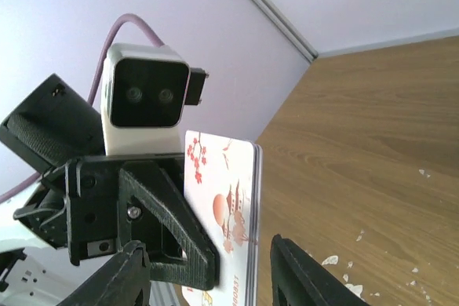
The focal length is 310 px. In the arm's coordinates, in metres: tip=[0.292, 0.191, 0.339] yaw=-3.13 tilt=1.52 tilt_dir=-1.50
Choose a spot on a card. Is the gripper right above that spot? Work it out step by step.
Card: pixel (222, 165)
Spot straight below the gripper: (253, 283)
Gap right in the picture ≈ 0.012 m (measured parallel to the ground, though from here the point appears left of the landing spot)
Gap up in the picture ≈ 0.033 m
Picture right, in the arm's axes = (cos(yaw), sin(yaw)) = (cos(-3.13), sin(-3.13)) = (-1.000, -0.012)
Picture up, in the arm's axes = (-sin(yaw), cos(yaw)) = (0.012, -1.000)
Move = gap right × picture right + gap up × picture up = 0.012 × (-1.000, -0.012) + 0.033 × (0.012, -1.000) = (-0.012, -0.033) m
Target = tip + move = (0.292, 0.191) + (-0.012, -0.033) = (0.280, 0.158) m
Distance to move = √((-0.012)² + (-0.033)²) = 0.035 m
Lined up (within 0.02 m)? 0.035 ≥ 0.02, so no
